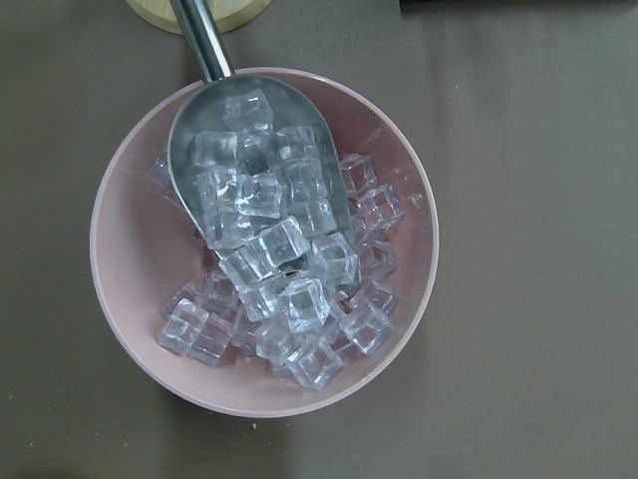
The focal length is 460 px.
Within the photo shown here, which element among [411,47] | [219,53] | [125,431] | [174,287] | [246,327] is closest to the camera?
[219,53]

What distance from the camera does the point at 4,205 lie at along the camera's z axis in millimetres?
371

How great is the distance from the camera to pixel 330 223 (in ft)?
0.906

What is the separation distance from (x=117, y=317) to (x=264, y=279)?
3.42 inches

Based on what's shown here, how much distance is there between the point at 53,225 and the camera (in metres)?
0.368

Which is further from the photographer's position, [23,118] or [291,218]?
[23,118]

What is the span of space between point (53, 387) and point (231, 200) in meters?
0.222

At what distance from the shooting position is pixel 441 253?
1.175 ft

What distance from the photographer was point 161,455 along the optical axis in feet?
1.144

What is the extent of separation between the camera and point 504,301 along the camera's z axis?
1.157 feet

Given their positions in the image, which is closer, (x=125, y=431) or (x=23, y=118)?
(x=125, y=431)

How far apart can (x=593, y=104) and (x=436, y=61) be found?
0.424 ft

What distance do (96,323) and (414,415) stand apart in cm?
25.5

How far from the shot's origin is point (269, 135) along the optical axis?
0.281 meters

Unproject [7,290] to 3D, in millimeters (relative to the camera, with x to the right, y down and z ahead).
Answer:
(-248, 42, 364)

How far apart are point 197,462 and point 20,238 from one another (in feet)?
0.740

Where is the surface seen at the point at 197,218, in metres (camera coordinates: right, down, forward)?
(-0.074, -0.012, 0.280)

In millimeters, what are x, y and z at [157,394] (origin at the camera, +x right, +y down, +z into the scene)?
(-125, 120, 353)

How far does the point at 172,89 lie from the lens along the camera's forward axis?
378 millimetres

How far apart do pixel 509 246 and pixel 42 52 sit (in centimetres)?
41.3

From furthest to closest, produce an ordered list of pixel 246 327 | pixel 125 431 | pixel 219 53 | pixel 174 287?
pixel 125 431
pixel 174 287
pixel 246 327
pixel 219 53

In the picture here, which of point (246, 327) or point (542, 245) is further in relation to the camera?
point (542, 245)

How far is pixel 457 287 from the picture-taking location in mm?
355
